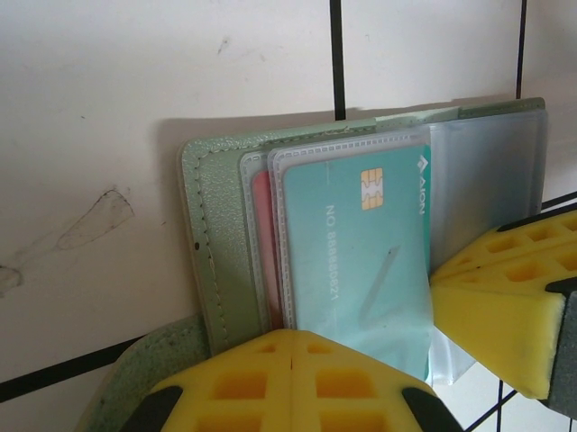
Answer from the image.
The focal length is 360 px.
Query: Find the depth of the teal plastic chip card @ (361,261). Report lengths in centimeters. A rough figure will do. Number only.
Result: 10
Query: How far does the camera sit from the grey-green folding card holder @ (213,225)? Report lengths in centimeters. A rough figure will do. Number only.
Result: 8
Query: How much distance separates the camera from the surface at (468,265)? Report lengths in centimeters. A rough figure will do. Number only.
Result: 12
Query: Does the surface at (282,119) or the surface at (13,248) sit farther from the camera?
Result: surface at (282,119)
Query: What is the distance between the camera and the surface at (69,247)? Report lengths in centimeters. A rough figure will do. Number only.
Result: 7
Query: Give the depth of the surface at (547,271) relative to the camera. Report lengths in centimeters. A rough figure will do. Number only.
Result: 10
